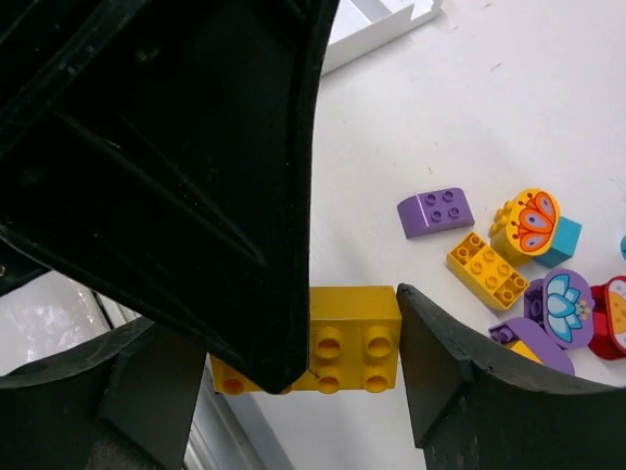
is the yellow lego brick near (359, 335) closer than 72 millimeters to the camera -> no
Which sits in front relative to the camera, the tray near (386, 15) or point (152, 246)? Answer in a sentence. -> For the tray near (386, 15) versus point (152, 246), closer to the camera is point (152, 246).
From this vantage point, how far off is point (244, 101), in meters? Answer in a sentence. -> The z-distance from the camera to point (244, 101) is 0.08 meters.
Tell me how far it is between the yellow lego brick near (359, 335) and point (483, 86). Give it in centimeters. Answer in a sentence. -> Going straight from the yellow lego brick near (359, 335) to point (483, 86) covers 39 centimeters.
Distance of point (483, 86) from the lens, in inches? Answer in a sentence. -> From the viewpoint of this photo, point (483, 86) is 17 inches away.
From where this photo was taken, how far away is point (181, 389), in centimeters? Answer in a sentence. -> Seen from the camera, point (181, 389) lies at a depth of 12 centimeters.
